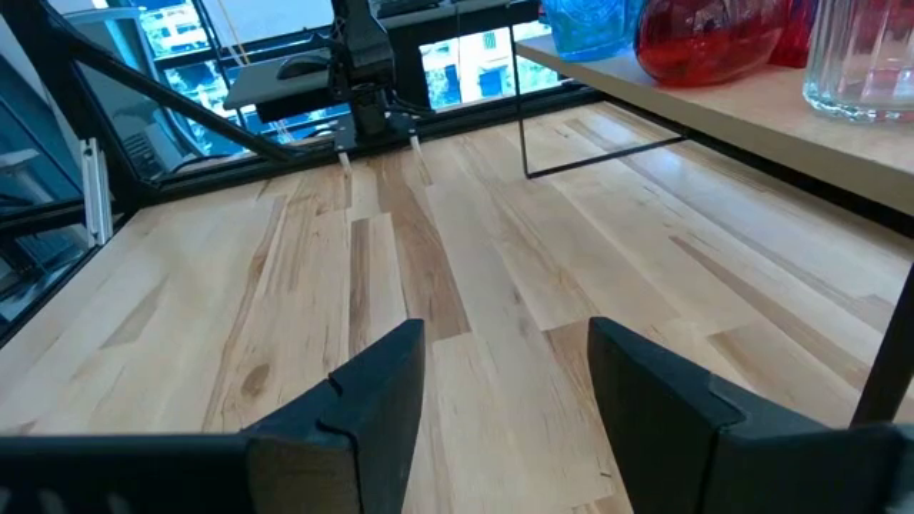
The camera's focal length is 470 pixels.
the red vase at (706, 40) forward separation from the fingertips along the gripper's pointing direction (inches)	6
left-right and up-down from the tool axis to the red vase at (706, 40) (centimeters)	right 10, up 7
